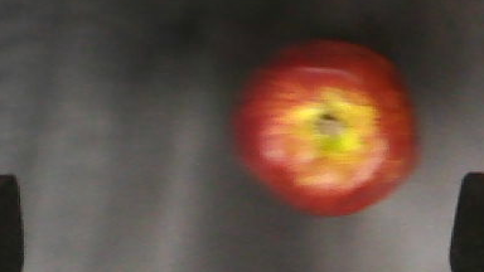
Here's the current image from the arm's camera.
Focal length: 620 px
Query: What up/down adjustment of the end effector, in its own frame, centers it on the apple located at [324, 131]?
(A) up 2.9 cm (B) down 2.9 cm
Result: (B)
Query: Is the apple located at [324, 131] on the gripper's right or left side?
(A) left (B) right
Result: (B)
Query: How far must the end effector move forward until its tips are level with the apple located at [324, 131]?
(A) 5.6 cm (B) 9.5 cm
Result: (B)
